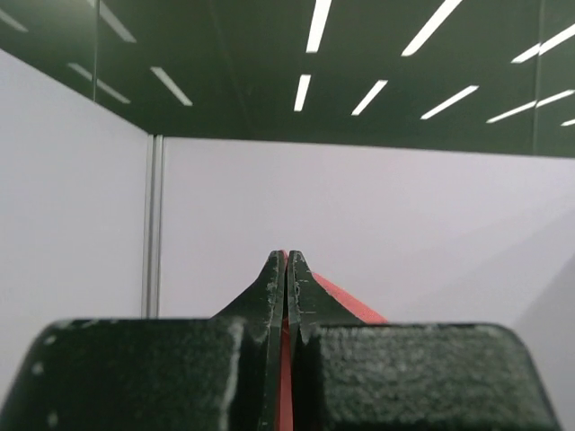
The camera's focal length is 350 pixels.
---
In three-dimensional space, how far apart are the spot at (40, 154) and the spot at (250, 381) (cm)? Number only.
58.8
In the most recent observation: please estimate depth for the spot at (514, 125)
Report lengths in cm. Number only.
106.4
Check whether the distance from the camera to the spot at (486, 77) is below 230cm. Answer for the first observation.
yes
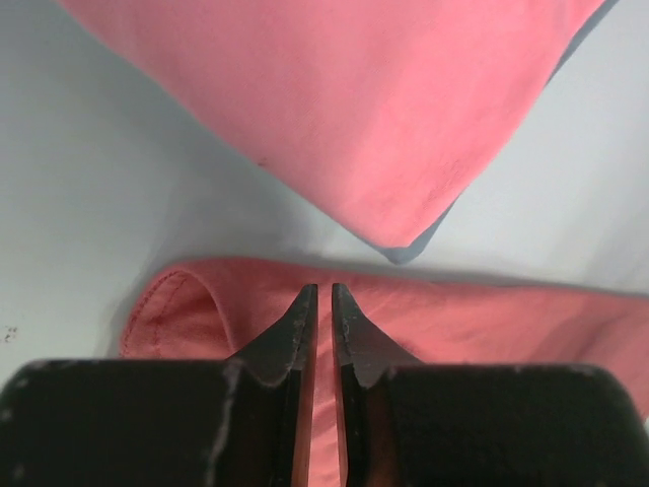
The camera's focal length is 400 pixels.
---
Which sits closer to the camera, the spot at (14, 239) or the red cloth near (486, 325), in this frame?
spot at (14, 239)
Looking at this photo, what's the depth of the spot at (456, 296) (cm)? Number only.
21.5
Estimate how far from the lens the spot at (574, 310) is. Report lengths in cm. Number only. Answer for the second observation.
29.6
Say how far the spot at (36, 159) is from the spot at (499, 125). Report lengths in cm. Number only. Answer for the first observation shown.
117.0
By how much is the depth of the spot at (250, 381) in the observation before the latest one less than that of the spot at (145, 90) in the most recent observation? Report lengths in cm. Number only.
7.0
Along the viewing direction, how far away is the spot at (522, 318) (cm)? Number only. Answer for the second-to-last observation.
85.9
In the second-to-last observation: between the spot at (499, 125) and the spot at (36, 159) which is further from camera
spot at (499, 125)
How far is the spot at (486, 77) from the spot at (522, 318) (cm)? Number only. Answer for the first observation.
70.2
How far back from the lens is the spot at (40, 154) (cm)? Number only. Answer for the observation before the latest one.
50.0
